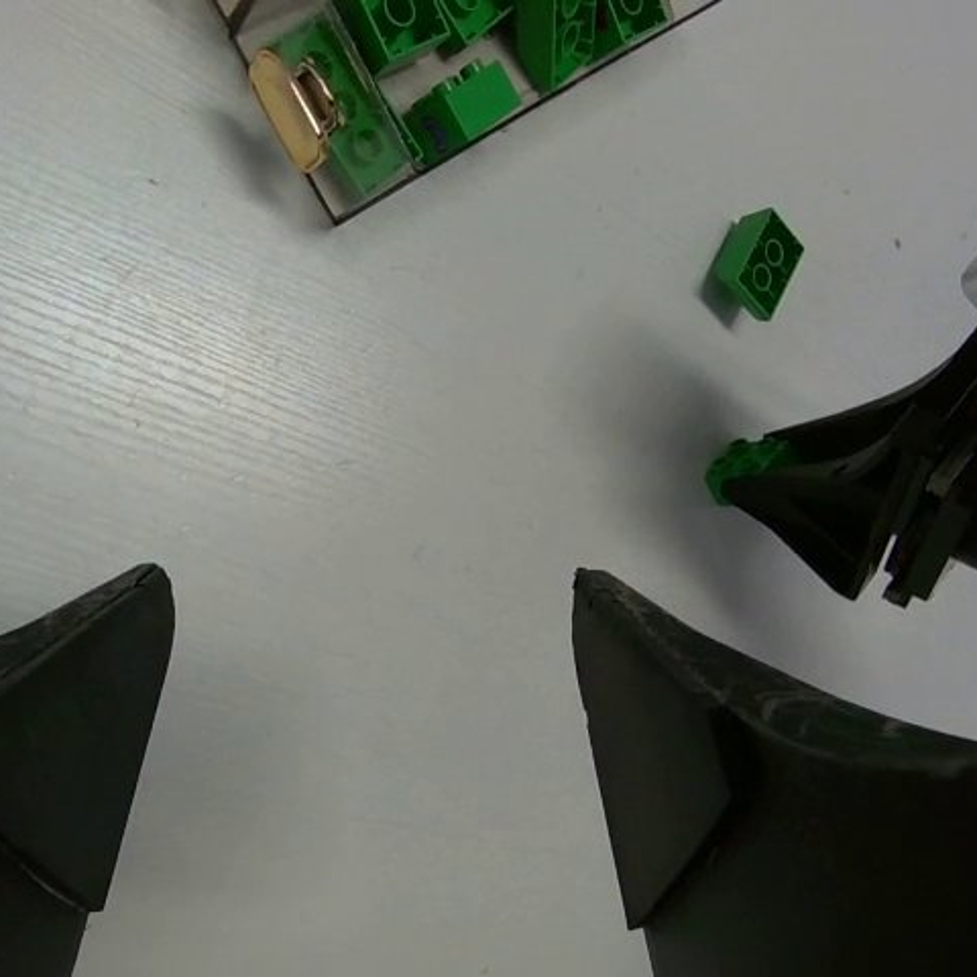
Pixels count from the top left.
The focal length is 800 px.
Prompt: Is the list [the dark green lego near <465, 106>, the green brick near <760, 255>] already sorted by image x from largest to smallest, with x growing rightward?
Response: no

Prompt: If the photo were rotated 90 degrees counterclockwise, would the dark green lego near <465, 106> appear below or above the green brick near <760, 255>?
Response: below

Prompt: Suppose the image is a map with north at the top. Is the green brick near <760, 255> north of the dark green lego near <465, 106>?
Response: no

